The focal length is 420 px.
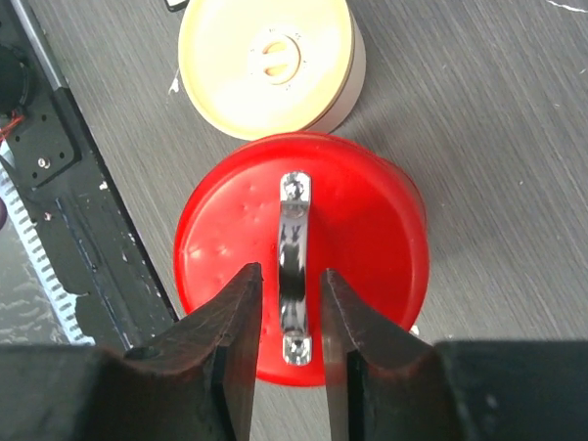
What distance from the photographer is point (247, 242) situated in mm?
162

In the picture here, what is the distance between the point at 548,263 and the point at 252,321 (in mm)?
248

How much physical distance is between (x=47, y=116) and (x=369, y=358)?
0.43 m

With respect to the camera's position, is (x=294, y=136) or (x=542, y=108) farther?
(x=542, y=108)

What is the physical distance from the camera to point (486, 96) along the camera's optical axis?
289 mm

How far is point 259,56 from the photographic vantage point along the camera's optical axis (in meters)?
0.27

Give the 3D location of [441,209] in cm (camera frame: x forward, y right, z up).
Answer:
(30.7, 10.7, 0.8)

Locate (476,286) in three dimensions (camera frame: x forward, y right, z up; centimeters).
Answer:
(30.4, 13.3, -4.8)

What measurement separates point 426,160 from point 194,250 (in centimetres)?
20.1

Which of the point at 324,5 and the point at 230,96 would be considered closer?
the point at 324,5

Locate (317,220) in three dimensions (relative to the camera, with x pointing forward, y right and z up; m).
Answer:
(0.158, 0.009, 0.000)

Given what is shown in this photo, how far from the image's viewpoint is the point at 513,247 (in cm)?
29.4

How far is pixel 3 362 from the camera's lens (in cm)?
3.3

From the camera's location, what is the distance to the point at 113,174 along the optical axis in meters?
0.39

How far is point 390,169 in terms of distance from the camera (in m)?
0.17

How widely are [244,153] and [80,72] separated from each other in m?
0.31

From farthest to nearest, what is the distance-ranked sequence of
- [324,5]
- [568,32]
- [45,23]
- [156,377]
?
[45,23] > [568,32] > [324,5] > [156,377]

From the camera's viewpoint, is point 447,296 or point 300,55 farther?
point 447,296

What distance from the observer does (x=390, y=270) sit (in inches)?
6.19

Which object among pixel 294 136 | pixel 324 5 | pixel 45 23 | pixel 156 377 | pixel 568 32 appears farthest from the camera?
pixel 45 23

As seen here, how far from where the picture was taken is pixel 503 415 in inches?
1.21

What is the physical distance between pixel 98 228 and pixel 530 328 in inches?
14.87

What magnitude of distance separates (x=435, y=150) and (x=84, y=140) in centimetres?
31.4
